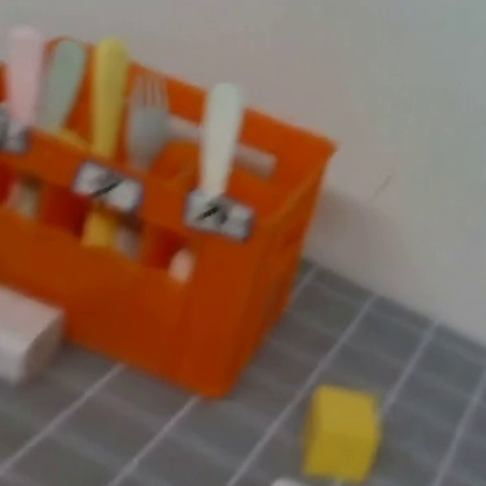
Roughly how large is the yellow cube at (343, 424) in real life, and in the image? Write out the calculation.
Real span ≈ 4.6 cm
Edges: (336, 477), (349, 390)
Apparent span = √((349 - 336)² + (477 - 390)²) = 88 px
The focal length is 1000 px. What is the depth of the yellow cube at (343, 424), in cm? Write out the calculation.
Depth = focal length · real span / apparent span = 1000 · 4.6 / 88 = 52.3 cm
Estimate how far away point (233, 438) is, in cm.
55.7
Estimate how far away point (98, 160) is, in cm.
52.9
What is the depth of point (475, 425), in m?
0.629
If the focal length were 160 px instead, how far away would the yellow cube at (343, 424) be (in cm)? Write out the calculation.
Depth = focal length · real span / apparent span = 160 · 4.6 / 88 = 8.4 cm
